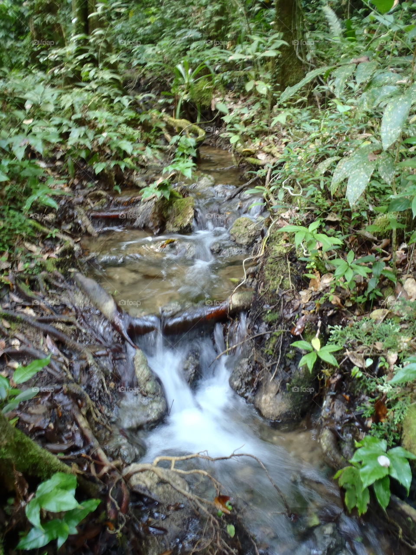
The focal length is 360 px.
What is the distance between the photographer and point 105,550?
220 centimetres

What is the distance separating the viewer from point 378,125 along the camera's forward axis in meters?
3.71

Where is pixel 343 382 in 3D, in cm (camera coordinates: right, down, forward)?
(123, 95, 329)

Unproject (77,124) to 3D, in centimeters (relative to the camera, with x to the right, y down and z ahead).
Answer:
(-208, -244, 579)

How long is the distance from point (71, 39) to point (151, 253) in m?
4.92

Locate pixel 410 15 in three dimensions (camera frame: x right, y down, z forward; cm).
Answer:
(361, -468, 649)

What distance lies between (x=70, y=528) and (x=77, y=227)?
4.18m

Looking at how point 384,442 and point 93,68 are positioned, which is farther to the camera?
point 93,68

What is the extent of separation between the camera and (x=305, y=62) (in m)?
6.25

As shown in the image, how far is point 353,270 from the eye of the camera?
10.2 ft

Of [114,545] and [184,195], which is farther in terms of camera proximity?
[184,195]

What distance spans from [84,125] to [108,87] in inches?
57.0

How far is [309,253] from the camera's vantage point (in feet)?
12.0

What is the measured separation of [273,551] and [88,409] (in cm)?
179

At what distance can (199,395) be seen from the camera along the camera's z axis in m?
3.95

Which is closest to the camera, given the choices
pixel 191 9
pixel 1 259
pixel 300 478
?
pixel 300 478

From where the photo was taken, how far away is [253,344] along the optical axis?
12.8ft

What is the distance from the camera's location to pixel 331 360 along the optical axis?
9.55 ft

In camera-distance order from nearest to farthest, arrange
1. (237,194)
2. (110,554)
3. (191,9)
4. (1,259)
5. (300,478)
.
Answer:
(110,554) → (300,478) → (1,259) → (237,194) → (191,9)

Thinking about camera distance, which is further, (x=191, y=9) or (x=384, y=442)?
(x=191, y=9)

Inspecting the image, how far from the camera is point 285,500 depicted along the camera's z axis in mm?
3016

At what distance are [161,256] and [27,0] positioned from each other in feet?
25.5

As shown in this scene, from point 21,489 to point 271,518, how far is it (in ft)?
6.47
